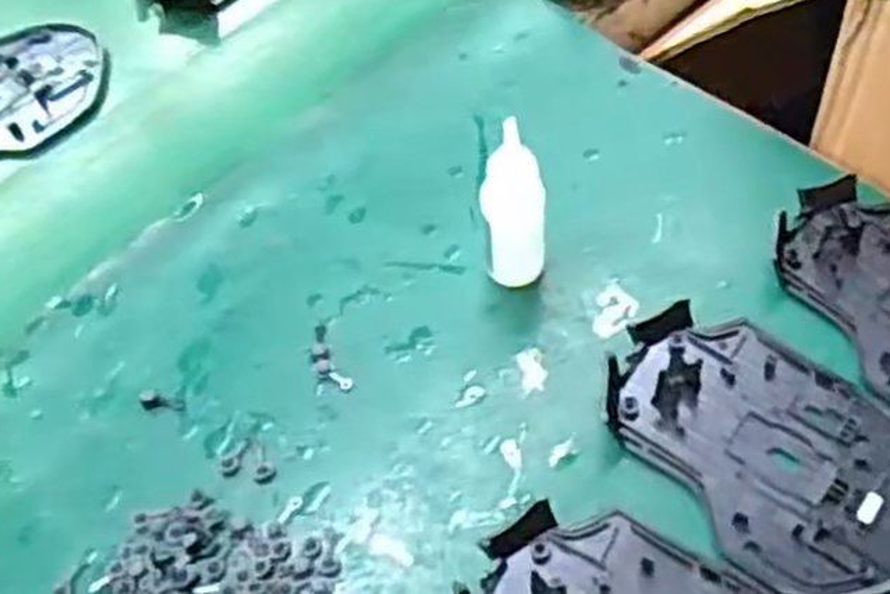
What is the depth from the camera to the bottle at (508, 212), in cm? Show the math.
Opposite edges: (512, 115), (511, 288)
True size parallel to the image plane ≈ 6.0 cm
Size in pixels = √((512 - 511)² + (288 - 115)²) = 173 px
Focal length ≈ 1020 px
Distance from the camera = focal length × true size / size in pixels = 1020 × 6.0 / 173 = 35.4 cm
